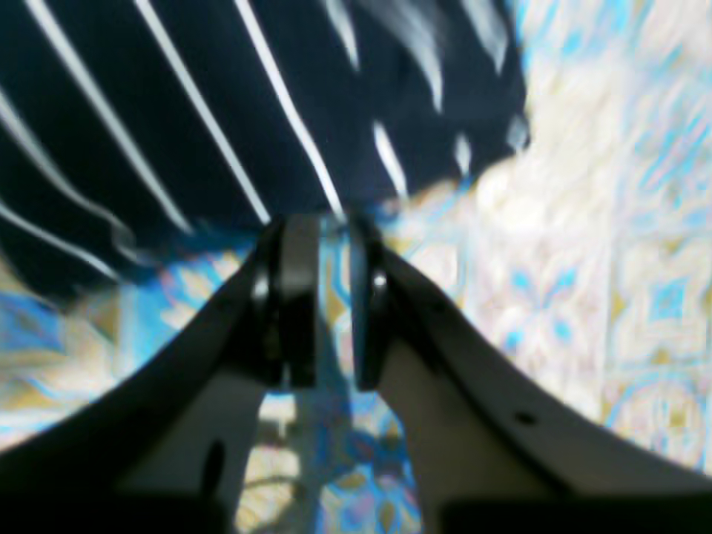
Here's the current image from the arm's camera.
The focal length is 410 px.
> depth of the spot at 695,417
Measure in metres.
It's 0.274 m away.
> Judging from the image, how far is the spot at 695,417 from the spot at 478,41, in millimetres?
Roughly 271 mm in a straight line.
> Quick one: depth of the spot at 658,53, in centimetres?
It's roughly 24.7 cm from the lens.
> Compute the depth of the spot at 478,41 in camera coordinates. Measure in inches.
The camera is 8.5 in from the spot at 478,41.
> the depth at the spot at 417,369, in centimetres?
Depth: 7.9 cm.
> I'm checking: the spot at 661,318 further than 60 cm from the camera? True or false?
False
